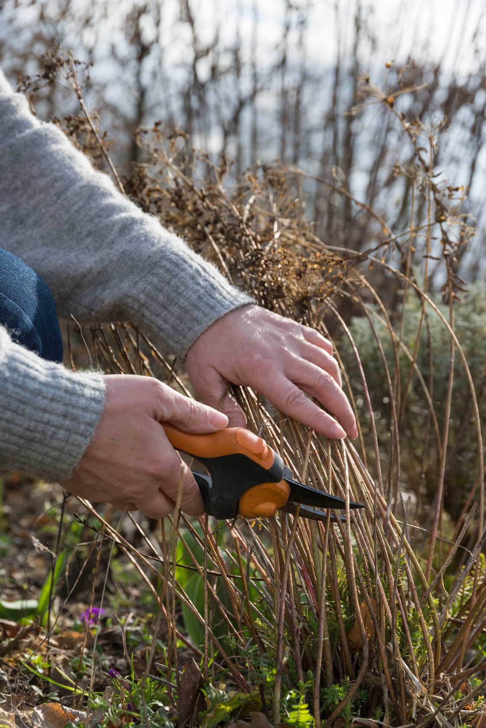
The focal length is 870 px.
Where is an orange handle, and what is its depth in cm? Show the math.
Location: (222, 445)
Opposite edges: (167, 436), (273, 452)
Apparent span = sqrt((273 - 167)**2 + (452 - 436)**2) = 107 px
Actual span ~ 8.3 cm
Distance from the camera = focal length * actual span / apparent span = 870 * 8.3 / 107 = 67.5 cm
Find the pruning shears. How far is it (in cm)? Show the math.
Location: (249, 477)
Opposite edges: (163, 427), (342, 520)
Apparent span = sqrt((342 - 163)**2 + (520 - 427)**2) = 202 px
Actual span ~ 15.5 cm
Distance from the camera = focal length * actual span / apparent span = 870 * 15.5 / 202 = 66.8 cm
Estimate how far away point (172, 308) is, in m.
0.790
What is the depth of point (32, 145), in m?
0.878
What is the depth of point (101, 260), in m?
0.822
